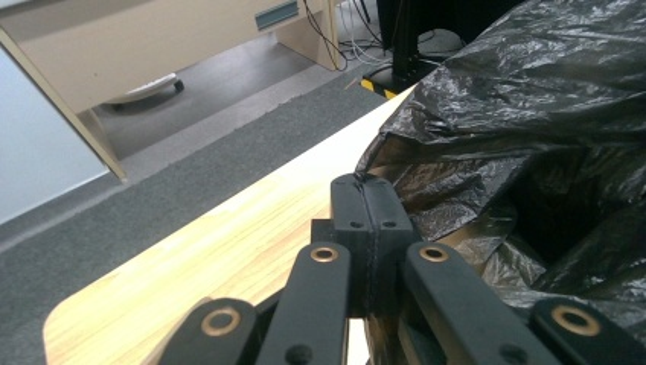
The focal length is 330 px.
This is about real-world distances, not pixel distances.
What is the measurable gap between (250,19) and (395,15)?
616 mm

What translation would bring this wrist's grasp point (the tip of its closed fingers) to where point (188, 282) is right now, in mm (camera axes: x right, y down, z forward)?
(-155, 99, 239)

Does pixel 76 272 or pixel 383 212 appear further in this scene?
pixel 76 272

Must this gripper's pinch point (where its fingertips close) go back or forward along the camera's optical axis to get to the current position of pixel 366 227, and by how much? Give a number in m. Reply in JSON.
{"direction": "back", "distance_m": 0.031}

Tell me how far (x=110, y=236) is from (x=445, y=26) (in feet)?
5.566

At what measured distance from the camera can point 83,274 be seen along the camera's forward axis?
1095 millimetres

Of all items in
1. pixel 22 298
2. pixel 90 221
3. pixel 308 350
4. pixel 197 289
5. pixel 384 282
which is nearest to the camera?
pixel 308 350

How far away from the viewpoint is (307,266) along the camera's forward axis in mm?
66

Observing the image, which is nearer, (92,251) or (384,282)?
(384,282)

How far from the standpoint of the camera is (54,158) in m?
1.203

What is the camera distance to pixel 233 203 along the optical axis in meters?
0.422

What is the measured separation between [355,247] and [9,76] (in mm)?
1382

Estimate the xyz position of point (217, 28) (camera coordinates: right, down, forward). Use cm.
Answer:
(-42.4, -61.6, 130.9)

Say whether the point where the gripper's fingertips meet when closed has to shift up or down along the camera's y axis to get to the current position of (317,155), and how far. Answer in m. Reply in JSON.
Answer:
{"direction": "up", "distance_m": 0.045}

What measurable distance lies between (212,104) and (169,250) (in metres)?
1.449

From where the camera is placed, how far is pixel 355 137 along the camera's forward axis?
48.1cm

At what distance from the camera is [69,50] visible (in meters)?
1.074

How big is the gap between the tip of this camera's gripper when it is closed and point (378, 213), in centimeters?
2.6

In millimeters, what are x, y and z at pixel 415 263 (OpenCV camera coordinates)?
(19, 17, 68)

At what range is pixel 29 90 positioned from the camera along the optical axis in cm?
105.2

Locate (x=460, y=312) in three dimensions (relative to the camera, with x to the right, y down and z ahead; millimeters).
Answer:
(23, 22, 55)

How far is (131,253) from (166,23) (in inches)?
32.70

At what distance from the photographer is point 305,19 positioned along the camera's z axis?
1715mm

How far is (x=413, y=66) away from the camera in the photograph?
1.596 m

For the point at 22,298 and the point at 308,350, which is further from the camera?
the point at 22,298

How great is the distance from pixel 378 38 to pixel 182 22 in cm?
112.0

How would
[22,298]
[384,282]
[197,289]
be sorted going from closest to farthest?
[384,282] → [197,289] → [22,298]
